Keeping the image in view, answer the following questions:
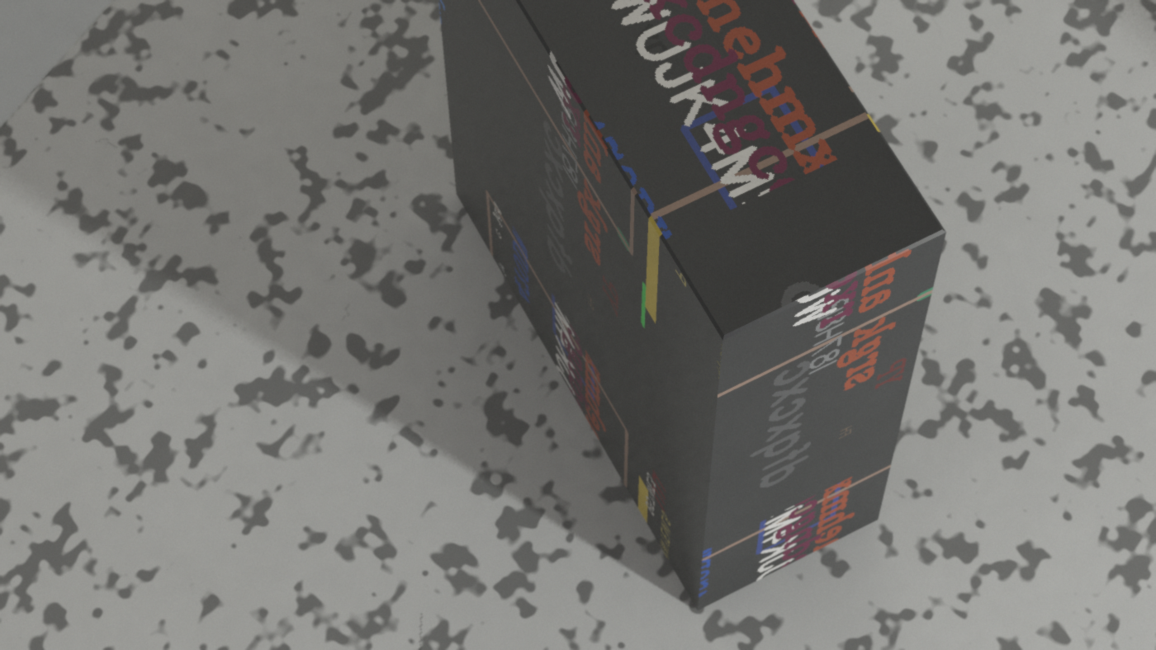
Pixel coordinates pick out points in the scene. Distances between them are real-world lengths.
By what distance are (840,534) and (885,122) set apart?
149 mm

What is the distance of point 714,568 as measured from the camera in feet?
2.81

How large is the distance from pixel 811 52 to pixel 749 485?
132mm

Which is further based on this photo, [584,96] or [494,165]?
[494,165]

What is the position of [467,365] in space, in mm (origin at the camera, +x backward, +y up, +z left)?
(-918, -13, 35)

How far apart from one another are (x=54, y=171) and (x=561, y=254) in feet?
0.67

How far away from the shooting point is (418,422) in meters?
0.91

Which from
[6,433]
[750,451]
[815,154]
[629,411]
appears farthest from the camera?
[6,433]

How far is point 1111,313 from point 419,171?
22.8cm

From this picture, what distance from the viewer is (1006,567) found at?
0.89m

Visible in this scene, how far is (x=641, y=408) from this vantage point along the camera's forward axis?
2.714 ft

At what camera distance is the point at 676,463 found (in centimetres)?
81.7

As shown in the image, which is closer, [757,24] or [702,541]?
[757,24]

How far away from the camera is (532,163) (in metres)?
0.82

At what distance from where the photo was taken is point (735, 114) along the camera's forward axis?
734mm

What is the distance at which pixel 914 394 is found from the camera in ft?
3.00

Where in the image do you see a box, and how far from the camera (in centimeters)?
(701, 258), 71.7 centimeters

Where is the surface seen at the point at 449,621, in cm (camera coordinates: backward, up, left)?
(-88.1, -9.0, 3.9)
